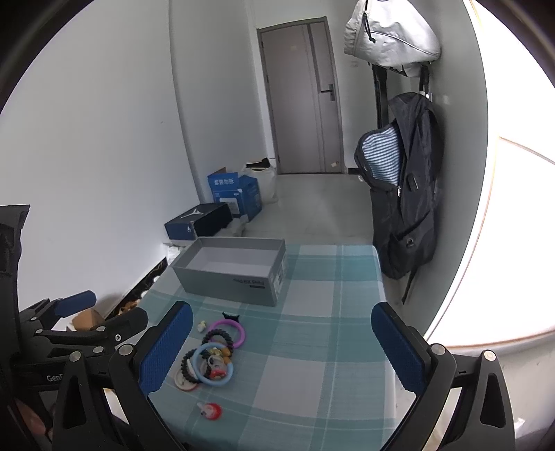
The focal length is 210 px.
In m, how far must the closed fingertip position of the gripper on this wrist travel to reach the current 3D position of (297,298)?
0.21

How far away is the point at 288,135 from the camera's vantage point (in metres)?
2.37

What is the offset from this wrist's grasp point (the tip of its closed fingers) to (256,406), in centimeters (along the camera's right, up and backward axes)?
(-3.3, -15.3, -6.1)

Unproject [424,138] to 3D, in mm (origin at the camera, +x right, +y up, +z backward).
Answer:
(301, 219, -346)

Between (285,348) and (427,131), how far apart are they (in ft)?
1.62

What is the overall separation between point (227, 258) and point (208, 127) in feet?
4.74

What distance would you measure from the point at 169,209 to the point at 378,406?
133.9cm

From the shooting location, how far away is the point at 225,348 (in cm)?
24.1

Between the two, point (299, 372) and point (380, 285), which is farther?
point (380, 285)

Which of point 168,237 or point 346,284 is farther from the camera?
point 168,237

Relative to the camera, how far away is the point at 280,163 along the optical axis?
8.493 feet

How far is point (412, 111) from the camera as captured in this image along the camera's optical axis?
352mm

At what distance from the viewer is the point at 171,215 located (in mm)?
1192

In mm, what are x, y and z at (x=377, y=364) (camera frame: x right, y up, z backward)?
(114, -150, -211)

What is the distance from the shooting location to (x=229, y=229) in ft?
4.10

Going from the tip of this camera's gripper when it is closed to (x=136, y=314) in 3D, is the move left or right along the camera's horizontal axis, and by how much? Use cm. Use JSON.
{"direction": "left", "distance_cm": 11.1}

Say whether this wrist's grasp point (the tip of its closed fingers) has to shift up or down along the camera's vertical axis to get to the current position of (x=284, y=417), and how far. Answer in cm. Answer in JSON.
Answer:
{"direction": "down", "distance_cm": 15.8}

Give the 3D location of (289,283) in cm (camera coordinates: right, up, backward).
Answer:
(0.9, -7.4, -36.1)

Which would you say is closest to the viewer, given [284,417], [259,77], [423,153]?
[284,417]

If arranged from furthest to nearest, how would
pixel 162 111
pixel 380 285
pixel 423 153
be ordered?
1. pixel 162 111
2. pixel 423 153
3. pixel 380 285

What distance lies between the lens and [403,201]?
429 millimetres

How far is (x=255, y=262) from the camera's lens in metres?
0.41

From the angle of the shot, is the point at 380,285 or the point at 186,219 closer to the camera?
the point at 380,285

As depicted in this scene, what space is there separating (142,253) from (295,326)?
3.511ft

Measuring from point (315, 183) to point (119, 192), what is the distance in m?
1.81

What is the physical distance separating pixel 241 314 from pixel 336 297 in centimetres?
15.1

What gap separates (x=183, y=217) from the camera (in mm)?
1170
